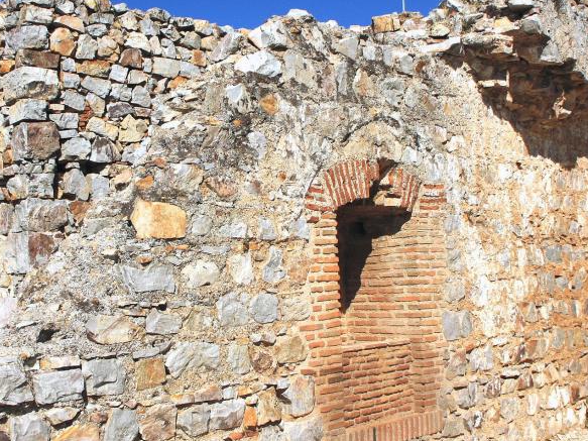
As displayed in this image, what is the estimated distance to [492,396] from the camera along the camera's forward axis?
23.3 ft

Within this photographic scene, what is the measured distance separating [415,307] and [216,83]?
8.30 ft

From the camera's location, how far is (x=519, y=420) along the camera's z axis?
7407 millimetres

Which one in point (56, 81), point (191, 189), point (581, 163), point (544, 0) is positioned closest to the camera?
point (191, 189)

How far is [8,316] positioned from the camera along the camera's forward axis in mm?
4907

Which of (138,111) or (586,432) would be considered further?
(586,432)

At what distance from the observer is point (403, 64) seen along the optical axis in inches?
265

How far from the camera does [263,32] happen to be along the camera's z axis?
5.70 m

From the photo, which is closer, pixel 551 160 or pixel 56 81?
pixel 56 81

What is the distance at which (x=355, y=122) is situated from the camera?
6163 millimetres

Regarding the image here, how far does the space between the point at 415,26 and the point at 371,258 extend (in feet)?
7.16

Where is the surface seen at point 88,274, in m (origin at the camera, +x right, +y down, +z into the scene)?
(-1.22, 0.33, 4.69)

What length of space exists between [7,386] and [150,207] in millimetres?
1425

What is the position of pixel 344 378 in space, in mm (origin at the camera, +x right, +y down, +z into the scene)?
(352, 1121, 5773)

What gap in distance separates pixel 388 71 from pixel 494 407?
3.02 metres

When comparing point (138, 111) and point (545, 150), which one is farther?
point (545, 150)

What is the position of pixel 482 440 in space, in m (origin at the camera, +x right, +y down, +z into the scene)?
(1.57, 1.84, 6.93)

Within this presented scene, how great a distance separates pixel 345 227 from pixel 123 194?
2.57 m

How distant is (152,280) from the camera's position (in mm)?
4794

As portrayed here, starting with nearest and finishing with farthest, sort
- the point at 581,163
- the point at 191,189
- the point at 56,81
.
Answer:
the point at 191,189
the point at 56,81
the point at 581,163

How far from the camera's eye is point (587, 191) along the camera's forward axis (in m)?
8.77

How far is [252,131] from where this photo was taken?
5465 millimetres

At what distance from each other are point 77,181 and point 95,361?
79.6 inches
